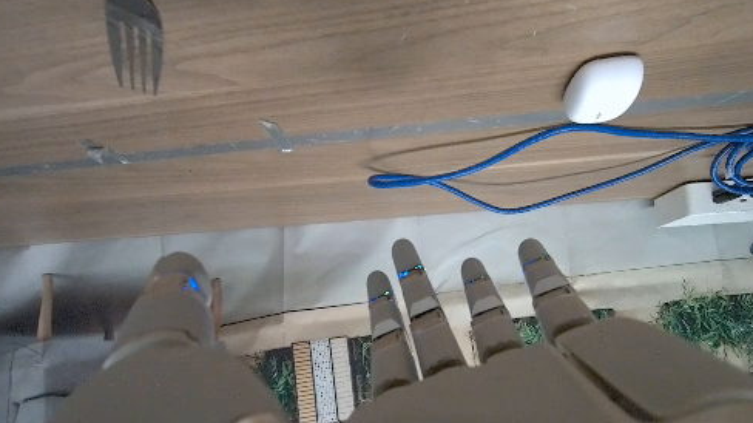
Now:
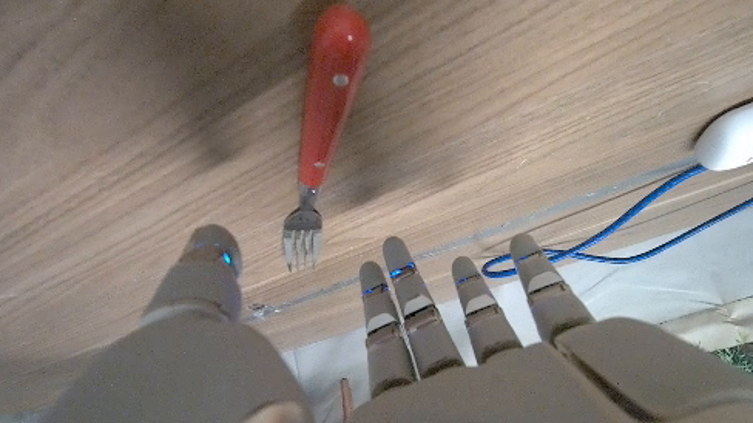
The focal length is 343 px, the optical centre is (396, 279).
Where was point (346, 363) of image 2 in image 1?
[223, 262]
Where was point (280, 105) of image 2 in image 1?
out of view
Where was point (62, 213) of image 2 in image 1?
out of view
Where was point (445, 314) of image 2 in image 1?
[337, 233]
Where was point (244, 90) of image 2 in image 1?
out of view
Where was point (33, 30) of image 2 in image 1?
out of view
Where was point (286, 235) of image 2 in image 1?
[108, 24]
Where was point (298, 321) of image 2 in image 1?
[161, 192]
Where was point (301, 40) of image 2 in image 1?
out of view
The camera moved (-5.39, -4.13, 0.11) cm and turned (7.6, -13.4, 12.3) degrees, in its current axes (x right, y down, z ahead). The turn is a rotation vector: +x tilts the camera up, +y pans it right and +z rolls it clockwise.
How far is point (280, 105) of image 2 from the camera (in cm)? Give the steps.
Match in image 1: out of view, so can't triangulate
Depth by eye ≈ 14.0 cm
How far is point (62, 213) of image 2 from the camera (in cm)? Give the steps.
Match in image 1: out of view, so can't triangulate
Depth by eye ≈ 17.1 cm
